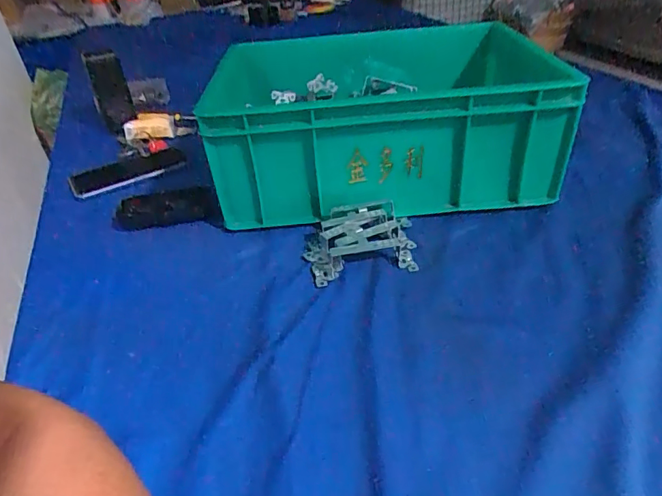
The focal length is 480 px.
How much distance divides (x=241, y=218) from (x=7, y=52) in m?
1.334

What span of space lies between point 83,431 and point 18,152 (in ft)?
4.005

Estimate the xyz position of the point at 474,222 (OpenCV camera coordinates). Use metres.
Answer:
(0.165, -0.029, 0.553)

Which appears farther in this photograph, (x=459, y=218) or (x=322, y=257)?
(x=459, y=218)

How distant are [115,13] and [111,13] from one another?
1.6cm

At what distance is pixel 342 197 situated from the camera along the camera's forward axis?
55.4cm

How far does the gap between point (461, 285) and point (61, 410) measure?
349mm

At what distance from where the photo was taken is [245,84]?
0.863 meters

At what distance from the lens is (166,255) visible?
0.590 m

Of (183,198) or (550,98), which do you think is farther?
(183,198)

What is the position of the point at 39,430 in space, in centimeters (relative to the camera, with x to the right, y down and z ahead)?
(-16.7, 10.5, 27.5)

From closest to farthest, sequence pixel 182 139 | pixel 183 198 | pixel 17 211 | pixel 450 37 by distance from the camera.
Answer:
pixel 183 198
pixel 450 37
pixel 182 139
pixel 17 211

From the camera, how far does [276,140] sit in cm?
49.8

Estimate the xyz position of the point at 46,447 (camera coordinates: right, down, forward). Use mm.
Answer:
(-159, 112, 269)

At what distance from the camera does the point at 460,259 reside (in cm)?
50.1

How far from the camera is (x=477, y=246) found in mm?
517

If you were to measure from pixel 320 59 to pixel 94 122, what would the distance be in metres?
0.493

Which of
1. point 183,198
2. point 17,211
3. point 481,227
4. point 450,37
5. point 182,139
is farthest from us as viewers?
point 17,211

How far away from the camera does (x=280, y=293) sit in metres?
0.545

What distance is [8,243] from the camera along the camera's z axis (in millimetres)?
1059

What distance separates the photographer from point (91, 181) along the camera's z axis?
0.666 m

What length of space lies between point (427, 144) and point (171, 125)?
18.60 inches

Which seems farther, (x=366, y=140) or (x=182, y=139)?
(x=182, y=139)
